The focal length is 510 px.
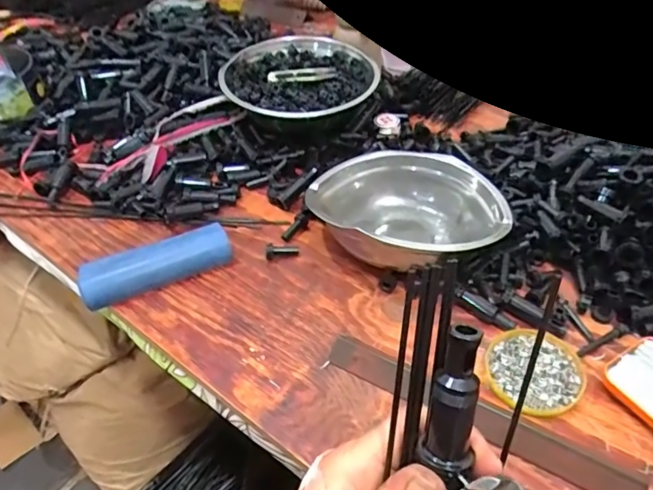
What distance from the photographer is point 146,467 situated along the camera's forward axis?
1.067 m

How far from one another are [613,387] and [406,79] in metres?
0.568

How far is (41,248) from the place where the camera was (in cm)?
64.5

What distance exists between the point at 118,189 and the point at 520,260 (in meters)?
0.520

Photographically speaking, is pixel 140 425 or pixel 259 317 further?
pixel 140 425

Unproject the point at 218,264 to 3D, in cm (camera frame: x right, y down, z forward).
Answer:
(-12.5, 2.2, 59.2)

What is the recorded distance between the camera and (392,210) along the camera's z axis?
63.7 centimetres

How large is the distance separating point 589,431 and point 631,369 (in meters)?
0.069

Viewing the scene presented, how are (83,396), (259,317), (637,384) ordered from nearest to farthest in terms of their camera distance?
(637,384) → (259,317) → (83,396)

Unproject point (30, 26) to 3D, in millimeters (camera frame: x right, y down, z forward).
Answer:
(-662, -490, 1146)

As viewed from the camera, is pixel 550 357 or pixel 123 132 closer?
pixel 550 357

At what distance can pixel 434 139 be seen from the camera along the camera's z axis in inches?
28.67

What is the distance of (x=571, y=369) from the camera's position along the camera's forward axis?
0.467 metres

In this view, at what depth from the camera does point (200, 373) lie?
49.2cm

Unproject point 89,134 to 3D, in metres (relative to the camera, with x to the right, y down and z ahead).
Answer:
(-0.372, -0.174, 0.804)

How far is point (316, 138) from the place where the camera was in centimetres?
71.3

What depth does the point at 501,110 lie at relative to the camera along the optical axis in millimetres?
831

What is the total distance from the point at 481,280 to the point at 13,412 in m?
1.262

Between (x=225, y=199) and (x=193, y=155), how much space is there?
0.342ft

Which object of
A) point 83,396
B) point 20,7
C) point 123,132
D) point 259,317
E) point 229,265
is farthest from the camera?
point 20,7

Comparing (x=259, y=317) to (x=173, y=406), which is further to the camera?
(x=173, y=406)

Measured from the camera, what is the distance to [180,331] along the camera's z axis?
52.6cm

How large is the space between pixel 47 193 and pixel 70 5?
0.743 metres
